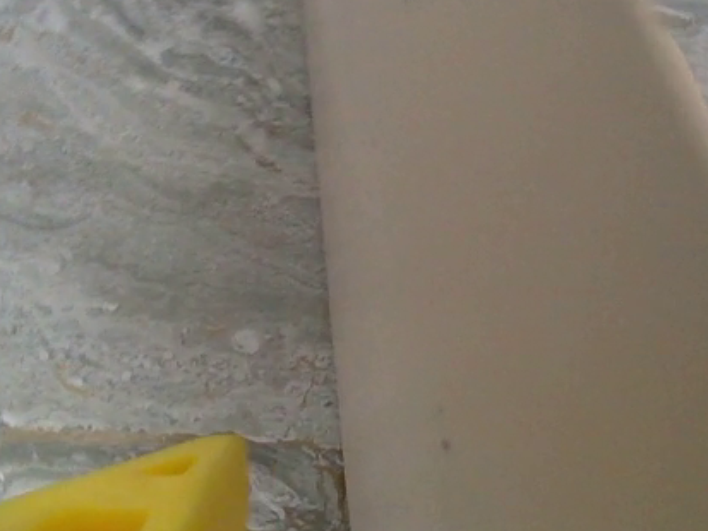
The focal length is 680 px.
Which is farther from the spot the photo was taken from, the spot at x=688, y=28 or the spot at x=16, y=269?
spot at x=688, y=28
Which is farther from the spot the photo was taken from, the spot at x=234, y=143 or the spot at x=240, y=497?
spot at x=234, y=143
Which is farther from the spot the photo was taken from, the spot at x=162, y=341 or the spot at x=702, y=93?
spot at x=702, y=93
